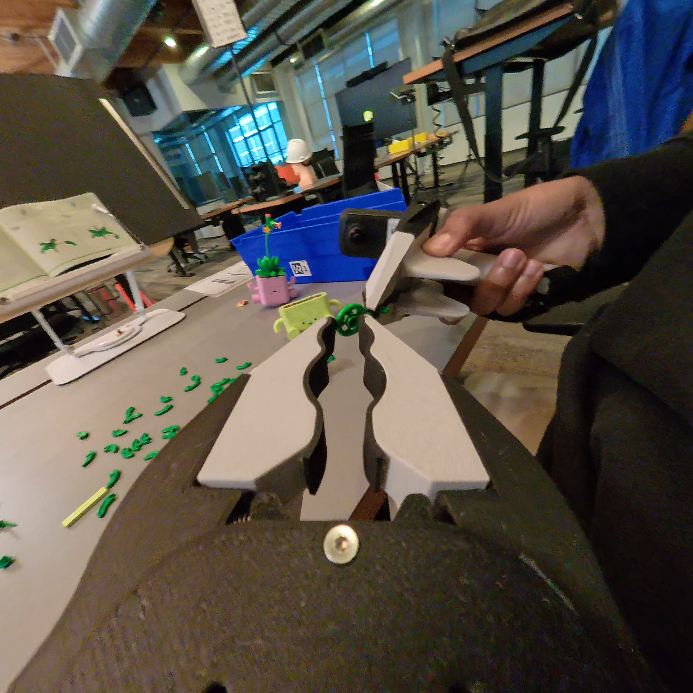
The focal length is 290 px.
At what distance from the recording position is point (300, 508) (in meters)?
0.19

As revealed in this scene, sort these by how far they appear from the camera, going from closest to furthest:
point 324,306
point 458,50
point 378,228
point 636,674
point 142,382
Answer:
point 636,674 < point 378,228 < point 324,306 < point 142,382 < point 458,50

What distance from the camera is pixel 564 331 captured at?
316mm

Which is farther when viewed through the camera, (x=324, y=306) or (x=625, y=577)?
(x=324, y=306)

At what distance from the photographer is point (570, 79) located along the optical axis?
4.58m

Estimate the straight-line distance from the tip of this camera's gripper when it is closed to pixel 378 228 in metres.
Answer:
0.16

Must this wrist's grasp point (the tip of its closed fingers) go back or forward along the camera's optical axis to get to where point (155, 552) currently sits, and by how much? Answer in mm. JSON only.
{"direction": "back", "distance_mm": 100}

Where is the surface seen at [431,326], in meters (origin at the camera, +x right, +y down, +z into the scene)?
(0.096, -0.023, 0.328)

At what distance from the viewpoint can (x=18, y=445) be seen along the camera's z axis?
0.35m

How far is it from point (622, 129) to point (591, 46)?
463 mm

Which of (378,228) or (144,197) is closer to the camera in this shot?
(378,228)

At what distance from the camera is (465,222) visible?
190 mm

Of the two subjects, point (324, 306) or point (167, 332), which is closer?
point (324, 306)

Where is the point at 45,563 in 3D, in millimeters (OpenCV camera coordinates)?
(-213, 154, 206)

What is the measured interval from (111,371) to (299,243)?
36.2 cm

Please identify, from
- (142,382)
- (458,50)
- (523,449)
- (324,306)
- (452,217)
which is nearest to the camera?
(523,449)

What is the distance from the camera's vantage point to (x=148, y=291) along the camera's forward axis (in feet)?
13.19

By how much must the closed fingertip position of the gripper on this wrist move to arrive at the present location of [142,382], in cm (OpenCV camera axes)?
(-28.0, 6.3, 24.7)

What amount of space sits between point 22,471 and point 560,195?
0.54 metres

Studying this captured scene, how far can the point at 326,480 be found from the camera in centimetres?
20.3

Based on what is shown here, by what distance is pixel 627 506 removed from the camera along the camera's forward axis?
10.6cm

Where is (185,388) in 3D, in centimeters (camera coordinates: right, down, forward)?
(-19.8, 5.2, 35.7)

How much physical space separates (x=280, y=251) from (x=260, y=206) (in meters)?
2.19

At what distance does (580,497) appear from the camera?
132mm

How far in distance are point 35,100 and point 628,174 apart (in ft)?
2.51

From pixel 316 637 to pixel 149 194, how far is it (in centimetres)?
68.0

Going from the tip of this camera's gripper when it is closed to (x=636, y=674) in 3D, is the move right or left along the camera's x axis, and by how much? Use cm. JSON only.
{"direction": "right", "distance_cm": 4.0}
